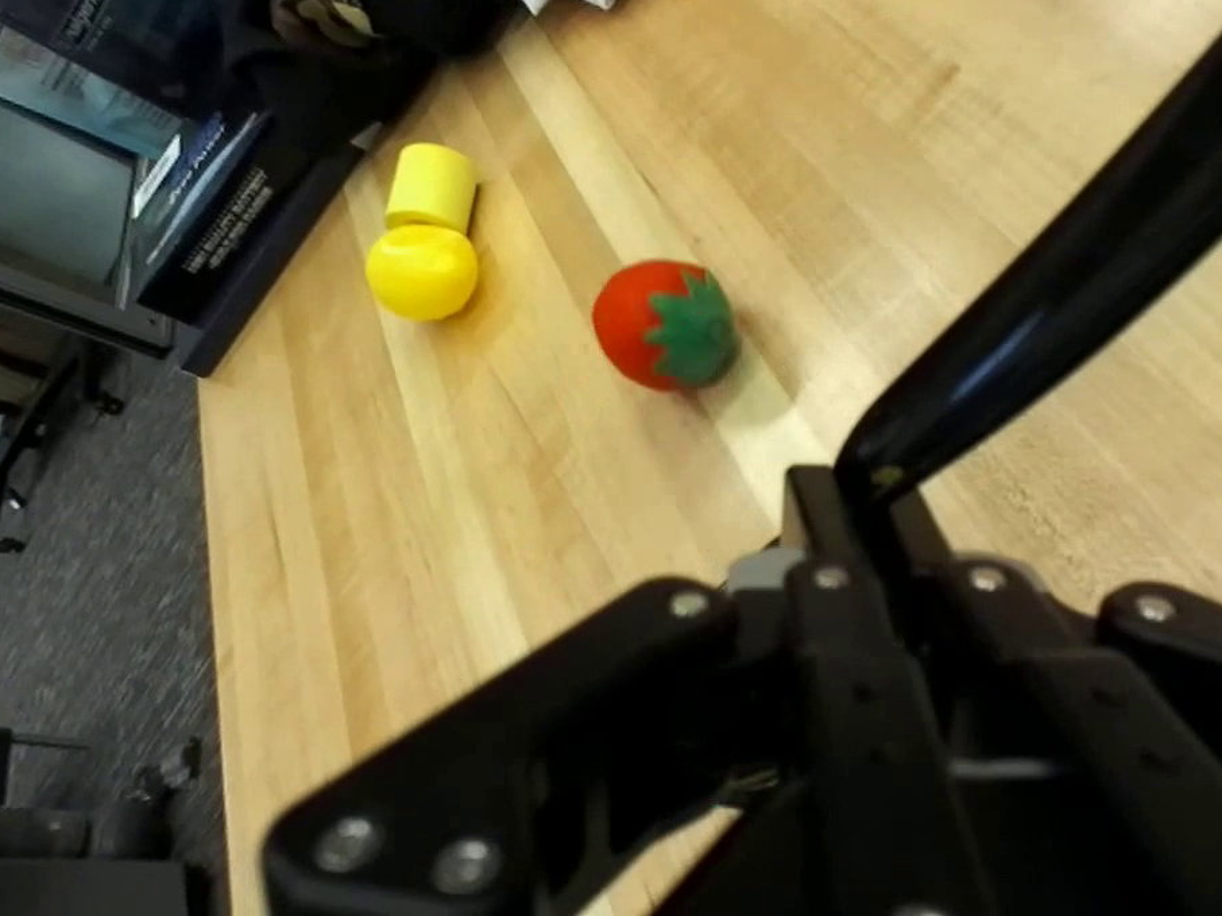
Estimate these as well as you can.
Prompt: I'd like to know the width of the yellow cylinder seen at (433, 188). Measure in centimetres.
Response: The yellow cylinder seen at (433, 188): about 3.9 cm.

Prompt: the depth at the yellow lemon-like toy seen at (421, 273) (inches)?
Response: I'd estimate 16.8 in.

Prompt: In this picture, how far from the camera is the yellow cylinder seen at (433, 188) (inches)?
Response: Maybe 17.9 in.

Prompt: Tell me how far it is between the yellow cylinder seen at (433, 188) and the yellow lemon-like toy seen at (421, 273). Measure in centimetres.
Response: They're about 5.1 cm apart.

